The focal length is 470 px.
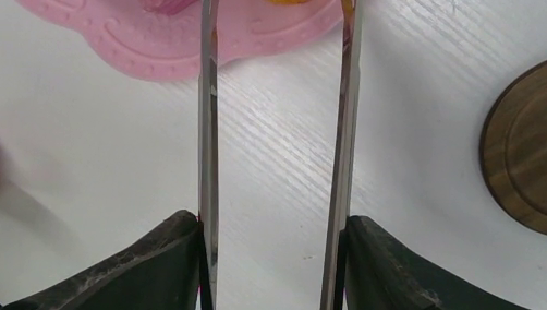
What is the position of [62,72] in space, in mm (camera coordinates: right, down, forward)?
(-130, -51, 293)

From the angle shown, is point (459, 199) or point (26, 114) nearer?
point (459, 199)

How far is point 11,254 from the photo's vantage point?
338 millimetres

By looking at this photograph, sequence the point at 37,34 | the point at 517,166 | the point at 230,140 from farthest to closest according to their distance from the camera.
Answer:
1. the point at 37,34
2. the point at 230,140
3. the point at 517,166

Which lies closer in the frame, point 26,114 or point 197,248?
point 197,248

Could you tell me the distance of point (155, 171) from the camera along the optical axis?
29.0 cm

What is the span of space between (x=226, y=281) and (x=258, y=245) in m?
0.034

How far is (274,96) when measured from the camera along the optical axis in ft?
0.849

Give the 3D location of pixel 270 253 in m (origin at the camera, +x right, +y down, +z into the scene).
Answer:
(-0.001, 0.059, 0.280)

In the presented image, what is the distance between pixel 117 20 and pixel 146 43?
0.075ft

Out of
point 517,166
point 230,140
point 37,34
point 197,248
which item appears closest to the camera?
point 197,248

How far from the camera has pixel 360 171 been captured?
10.01 inches

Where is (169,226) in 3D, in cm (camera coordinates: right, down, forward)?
(-2.7, 1.9, 12.5)

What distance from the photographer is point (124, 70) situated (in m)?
0.259

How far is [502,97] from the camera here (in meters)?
0.223

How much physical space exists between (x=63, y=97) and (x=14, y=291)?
15.7cm

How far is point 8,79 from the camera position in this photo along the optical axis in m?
0.305

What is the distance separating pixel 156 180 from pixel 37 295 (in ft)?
0.702

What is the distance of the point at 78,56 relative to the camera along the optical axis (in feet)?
0.943

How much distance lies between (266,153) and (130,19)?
10.7 cm

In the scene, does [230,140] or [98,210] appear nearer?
[230,140]

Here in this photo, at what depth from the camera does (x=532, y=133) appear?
0.727 feet

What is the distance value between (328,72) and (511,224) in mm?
122
